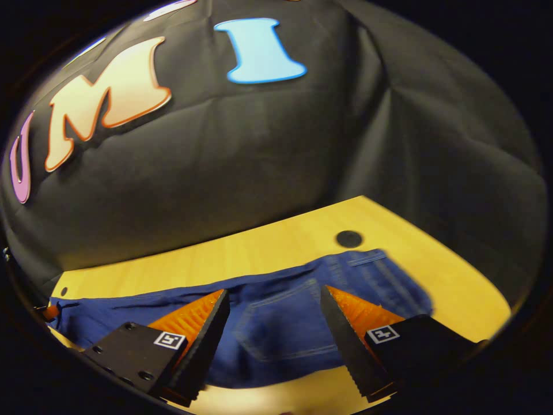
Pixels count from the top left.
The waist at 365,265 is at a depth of 9in.
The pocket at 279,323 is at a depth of 7in.
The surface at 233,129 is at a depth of 12in.
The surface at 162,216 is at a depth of 13in.
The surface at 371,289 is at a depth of 7in.
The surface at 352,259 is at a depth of 10in.
